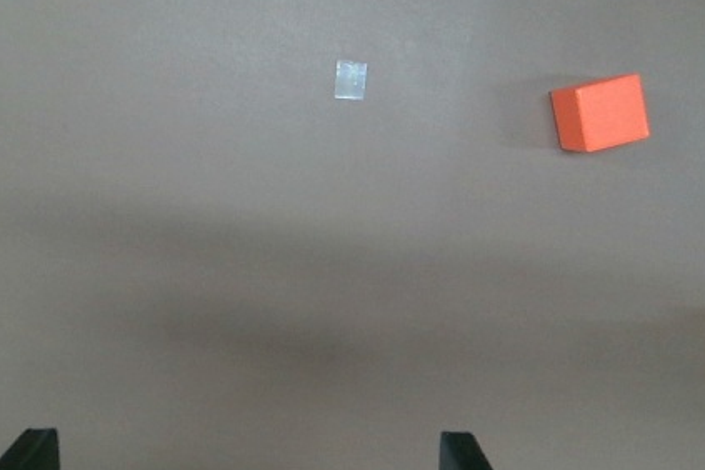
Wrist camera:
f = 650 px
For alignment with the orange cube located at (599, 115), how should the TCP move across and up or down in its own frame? To line the gripper up with the orange cube located at (599, 115) in its own frame, it should move 9.5 inches to the right and 3.9 inches up.
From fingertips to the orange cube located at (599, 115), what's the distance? The fingertips are 16.6 inches from the orange cube located at (599, 115).
